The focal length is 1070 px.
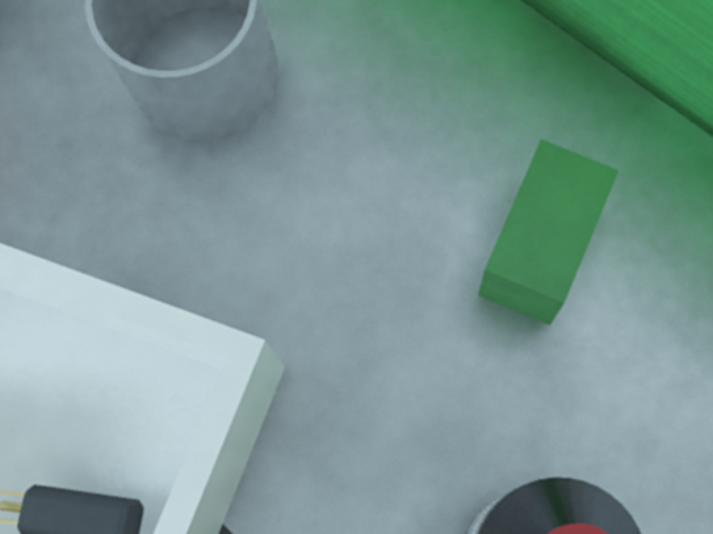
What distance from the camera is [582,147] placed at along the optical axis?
1.838ft

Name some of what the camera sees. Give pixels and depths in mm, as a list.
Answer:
- block [546,232]: 494 mm
- charger [75,517]: 490 mm

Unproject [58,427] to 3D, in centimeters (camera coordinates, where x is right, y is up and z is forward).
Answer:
(-14.6, -7.8, 53.6)

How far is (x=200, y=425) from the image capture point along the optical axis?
0.460 metres

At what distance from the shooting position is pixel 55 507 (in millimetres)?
491

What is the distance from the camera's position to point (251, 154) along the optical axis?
569mm

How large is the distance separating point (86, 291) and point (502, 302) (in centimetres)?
20.0

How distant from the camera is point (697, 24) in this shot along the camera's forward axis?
19.50 inches

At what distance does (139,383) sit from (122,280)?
55 millimetres

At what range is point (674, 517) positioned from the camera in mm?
512

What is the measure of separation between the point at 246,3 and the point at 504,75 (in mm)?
141

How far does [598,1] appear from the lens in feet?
1.777

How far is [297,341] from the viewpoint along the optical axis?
543mm

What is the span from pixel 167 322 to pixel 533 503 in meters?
0.178

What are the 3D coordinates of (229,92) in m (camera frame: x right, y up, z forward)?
(-0.061, 0.085, 0.525)
